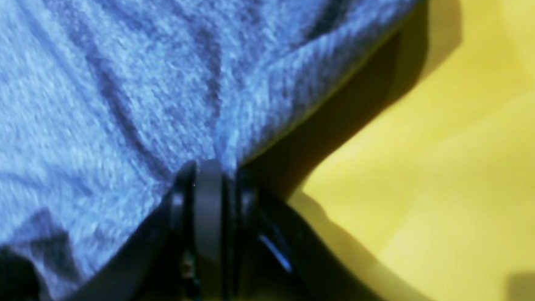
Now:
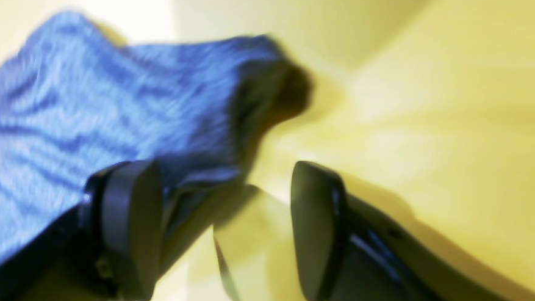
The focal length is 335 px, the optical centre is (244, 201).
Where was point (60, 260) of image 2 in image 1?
on the gripper
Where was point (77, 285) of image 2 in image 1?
on the gripper
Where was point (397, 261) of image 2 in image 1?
on the gripper
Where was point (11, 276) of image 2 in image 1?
on the gripper
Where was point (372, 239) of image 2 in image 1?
on the gripper
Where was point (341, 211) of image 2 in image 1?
on the gripper
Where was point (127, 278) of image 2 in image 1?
on the gripper
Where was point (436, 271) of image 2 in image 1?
on the gripper
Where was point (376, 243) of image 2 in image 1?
on the gripper
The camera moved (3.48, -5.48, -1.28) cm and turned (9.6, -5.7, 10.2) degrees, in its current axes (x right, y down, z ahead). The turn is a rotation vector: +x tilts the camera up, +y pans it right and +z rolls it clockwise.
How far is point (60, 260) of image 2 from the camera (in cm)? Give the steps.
Same point in image 1: it moves with the camera, so can't triangulate
Depth ≈ 7.2 cm
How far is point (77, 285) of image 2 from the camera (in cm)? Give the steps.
Same point in image 1: it moves with the camera, so can't triangulate
Depth ≈ 7.8 cm
